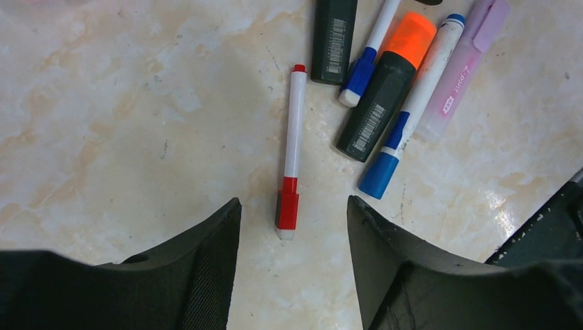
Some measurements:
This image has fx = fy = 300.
what is distance of point [20, 278] to the camera
Measure in cm. -> 3.3 centimeters
what is distance of point [299, 179] to the camera
Measure in cm. -> 20.2 centimeters
what is distance of point [410, 209] to the camera
Measure in cm. -> 22.9 centimeters
what is distance of point [534, 45] to the camera
Measure in cm. -> 24.8 centimeters
